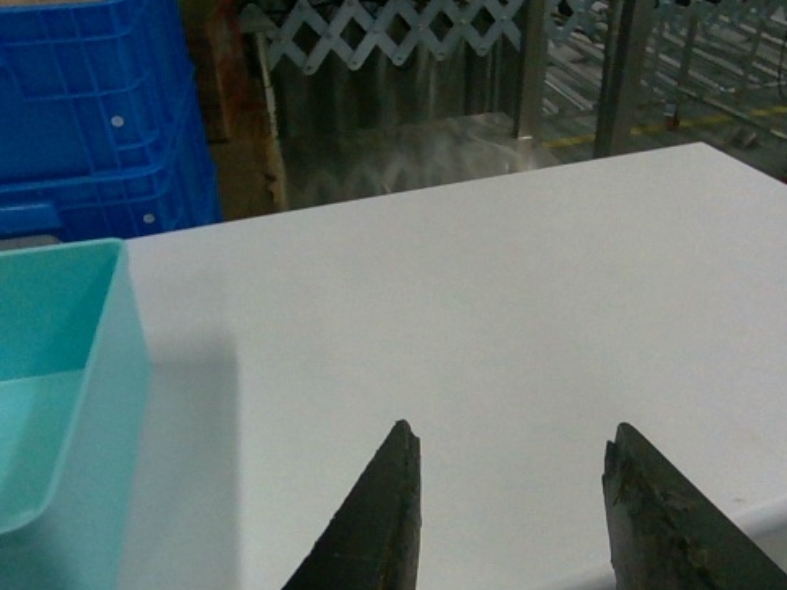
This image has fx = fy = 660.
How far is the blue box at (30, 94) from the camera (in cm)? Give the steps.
True span ~ 15.9 cm
Edge pixels: (16, 4), (45, 180)
Apparent span = sqrt((45 - 16)**2 + (180 - 4)**2) = 178 px
Distance = focal length * true span / apparent span = 660 * 15.9 / 178 = 59.0 cm
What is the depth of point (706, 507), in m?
0.079
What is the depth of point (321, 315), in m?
0.539
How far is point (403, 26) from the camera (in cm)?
158.8
